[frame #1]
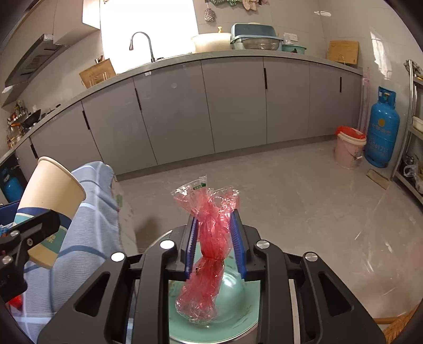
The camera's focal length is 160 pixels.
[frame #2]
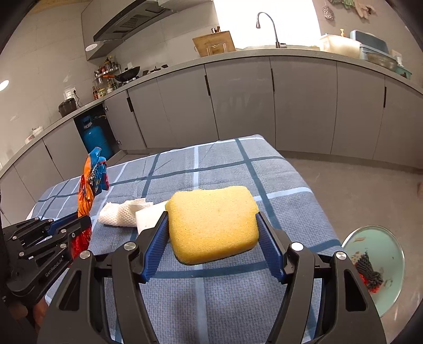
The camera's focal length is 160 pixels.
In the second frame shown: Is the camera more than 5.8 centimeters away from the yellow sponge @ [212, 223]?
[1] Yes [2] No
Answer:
1
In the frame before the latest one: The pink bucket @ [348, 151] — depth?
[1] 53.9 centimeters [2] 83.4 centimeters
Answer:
2
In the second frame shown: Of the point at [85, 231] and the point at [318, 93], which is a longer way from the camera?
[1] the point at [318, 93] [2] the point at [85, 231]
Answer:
1
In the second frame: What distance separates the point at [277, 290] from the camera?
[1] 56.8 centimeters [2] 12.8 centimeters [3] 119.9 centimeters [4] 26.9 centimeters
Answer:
2
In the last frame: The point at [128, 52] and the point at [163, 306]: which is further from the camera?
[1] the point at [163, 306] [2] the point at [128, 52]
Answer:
2
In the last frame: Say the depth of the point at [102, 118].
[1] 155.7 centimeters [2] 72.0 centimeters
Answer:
1
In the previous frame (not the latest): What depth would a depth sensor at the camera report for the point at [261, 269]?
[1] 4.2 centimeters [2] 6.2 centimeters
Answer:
2
